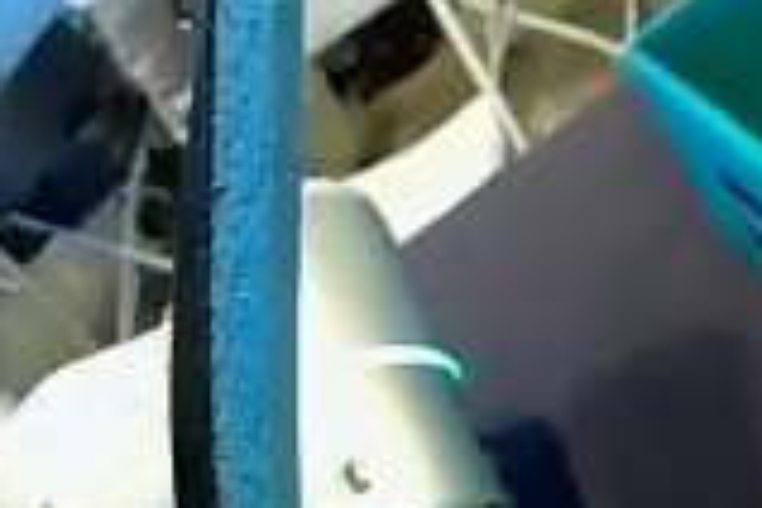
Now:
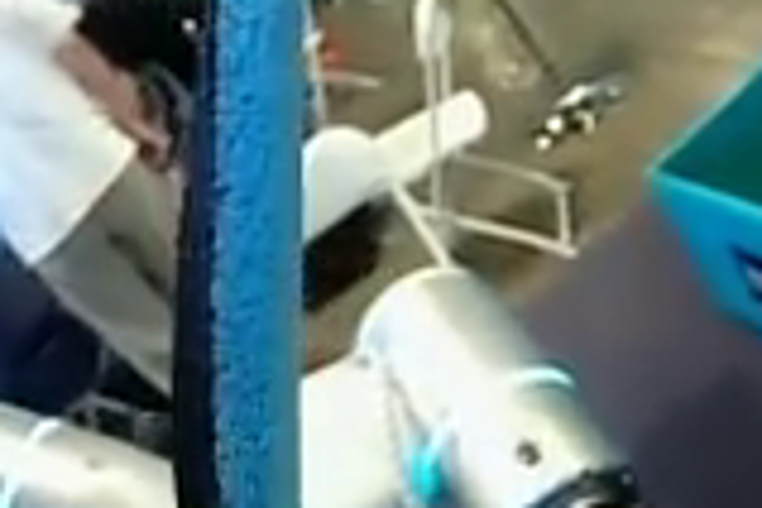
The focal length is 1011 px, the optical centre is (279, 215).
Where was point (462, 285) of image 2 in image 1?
[332, 206]
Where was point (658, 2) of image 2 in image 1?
out of view
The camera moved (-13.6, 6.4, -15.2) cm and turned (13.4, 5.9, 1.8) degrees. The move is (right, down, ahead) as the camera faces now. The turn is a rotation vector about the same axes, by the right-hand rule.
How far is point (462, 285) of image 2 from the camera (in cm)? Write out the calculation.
In image 1: (332, 206)
Lens distortion: small
With the camera's turn undone = (332, 206) rotated by (-13.4, -5.9, -1.8) degrees = (231, 446)
Shift in x = 231 - 462 = -231 px
Pixels from centre = 231 - 279 = -48 px
Depth = (focal length · move right - pixels from centre · move ahead) / shift = (1011 · (-13.6) - (-48) · (-15.2)) / (-231) = (-13749.6 - 729.6) / (-231) = -14479.2 / (-231) = 62.7 cm
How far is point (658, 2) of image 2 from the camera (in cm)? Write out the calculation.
In image 1: out of view, so can't triangulate
Depth by eye ≈ 357.8 cm
